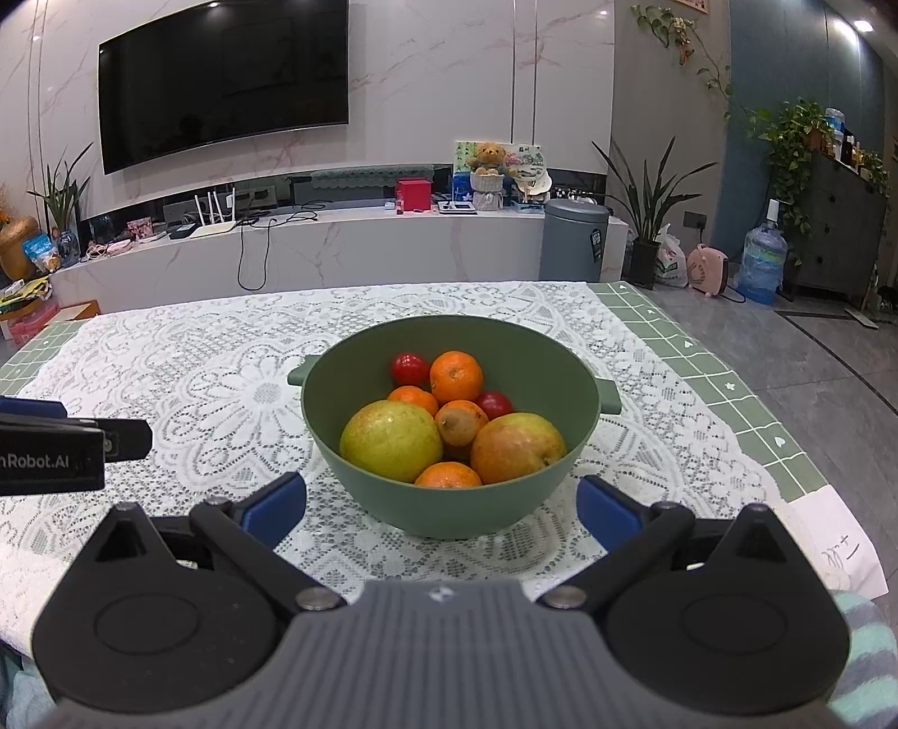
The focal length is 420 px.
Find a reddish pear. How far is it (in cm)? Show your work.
Pixel: (517, 447)
Edges: (470, 464), (557, 429)
Apparent size = sqrt((557 - 470)^2 + (464 - 429)^2) = 94 px
Physical size ≈ 6.0 cm
Distance from the camera = focal length * physical size / apparent size = 420 * 6.0 / 94 = 26.8 cm
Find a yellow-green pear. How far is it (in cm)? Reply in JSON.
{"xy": [391, 439], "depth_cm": 26.2}
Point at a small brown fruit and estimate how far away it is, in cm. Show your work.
Pixel: (457, 423)
Edges: (439, 409), (475, 436)
Apparent size = sqrt((475 - 439)^2 + (436 - 409)^2) = 45 px
Physical size ≈ 3.0 cm
Distance from the camera = focal length * physical size / apparent size = 420 * 3.0 / 45 = 28.0 cm
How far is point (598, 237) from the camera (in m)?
1.408
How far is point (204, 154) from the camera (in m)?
1.445
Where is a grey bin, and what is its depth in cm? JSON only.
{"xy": [572, 241], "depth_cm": 142.3}
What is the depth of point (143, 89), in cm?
113.6
